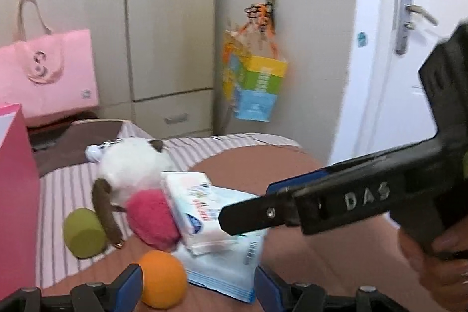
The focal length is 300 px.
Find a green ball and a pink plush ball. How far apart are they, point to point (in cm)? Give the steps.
Green ball: pixel (83, 234), depth ≈ 23.8 cm
Pink plush ball: pixel (152, 223), depth ≈ 25.6 cm
Difference across the image ≈ 5.8 cm
Depth difference = 25.6 - 23.8 = 1.8 cm
Total distance = sqrt(difference across the image^2 + depth difference^2) = sqrt(5.8^2 + 1.8^2) = 6.1 cm
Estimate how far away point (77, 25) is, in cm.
78.9
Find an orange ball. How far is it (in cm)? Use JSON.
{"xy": [161, 285], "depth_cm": 20.5}
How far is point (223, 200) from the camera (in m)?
0.294
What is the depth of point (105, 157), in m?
0.281
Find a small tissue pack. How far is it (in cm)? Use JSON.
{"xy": [198, 210], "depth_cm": 24.0}
